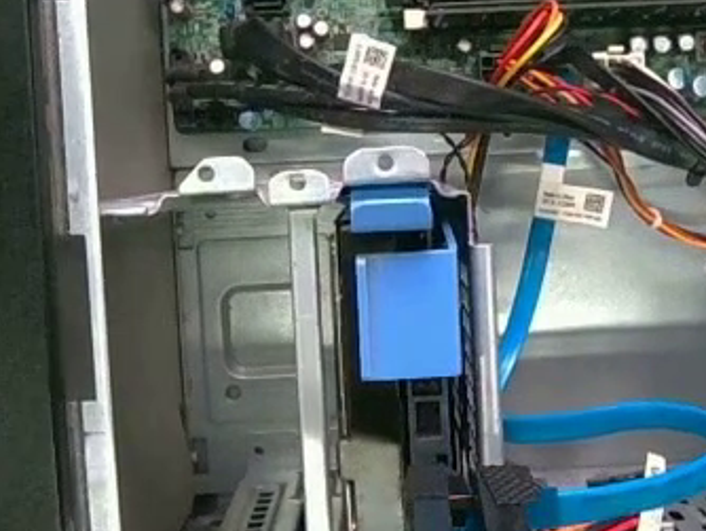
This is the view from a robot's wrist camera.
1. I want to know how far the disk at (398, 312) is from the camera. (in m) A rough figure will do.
0.17 metres
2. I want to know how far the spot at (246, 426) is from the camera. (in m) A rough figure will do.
0.33 metres
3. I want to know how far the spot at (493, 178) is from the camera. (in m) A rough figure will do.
0.32 metres
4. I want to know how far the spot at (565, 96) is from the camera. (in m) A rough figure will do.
0.25 metres
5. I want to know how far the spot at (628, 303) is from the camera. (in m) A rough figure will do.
0.33 metres
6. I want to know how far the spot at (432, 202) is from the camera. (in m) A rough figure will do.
0.17 metres
